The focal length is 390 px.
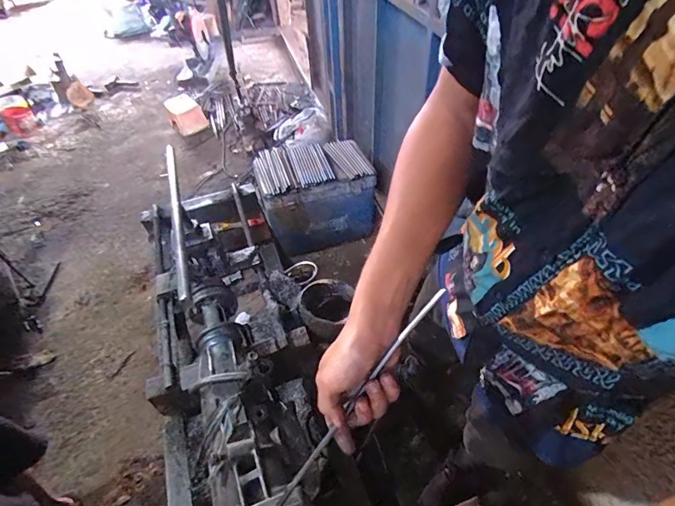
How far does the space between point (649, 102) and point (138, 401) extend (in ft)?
5.399

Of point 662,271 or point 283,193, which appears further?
point 283,193

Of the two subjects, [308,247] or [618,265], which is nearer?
[618,265]

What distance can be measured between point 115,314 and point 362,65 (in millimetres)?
1610

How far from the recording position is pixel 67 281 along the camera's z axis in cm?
185.8

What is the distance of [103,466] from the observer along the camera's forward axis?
50.47 inches

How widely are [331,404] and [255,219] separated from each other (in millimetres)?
747

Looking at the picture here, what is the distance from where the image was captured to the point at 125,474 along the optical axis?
122.5 cm

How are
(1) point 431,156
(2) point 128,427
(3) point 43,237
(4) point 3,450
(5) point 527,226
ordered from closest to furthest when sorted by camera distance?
(5) point 527,226, (1) point 431,156, (4) point 3,450, (2) point 128,427, (3) point 43,237

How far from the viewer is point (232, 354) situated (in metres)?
0.634

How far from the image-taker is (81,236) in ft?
6.808

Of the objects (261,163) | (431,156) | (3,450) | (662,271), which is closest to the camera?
(662,271)

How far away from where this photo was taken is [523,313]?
33.1 centimetres

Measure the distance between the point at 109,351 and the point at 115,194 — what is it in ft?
3.488

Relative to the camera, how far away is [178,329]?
2.709 feet

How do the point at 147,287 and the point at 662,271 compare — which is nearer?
the point at 662,271

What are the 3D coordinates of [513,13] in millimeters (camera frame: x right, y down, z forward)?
(108, -147, 239)

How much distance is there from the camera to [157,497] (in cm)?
117.4

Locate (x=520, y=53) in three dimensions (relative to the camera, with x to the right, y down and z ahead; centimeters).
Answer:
(11.4, -12.4, 24.1)

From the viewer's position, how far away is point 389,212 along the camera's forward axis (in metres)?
0.396

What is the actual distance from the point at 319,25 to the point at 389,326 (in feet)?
7.145

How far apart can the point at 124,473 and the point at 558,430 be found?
4.304 ft

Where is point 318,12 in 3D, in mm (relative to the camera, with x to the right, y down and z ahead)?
(-100, -1297, 2129)
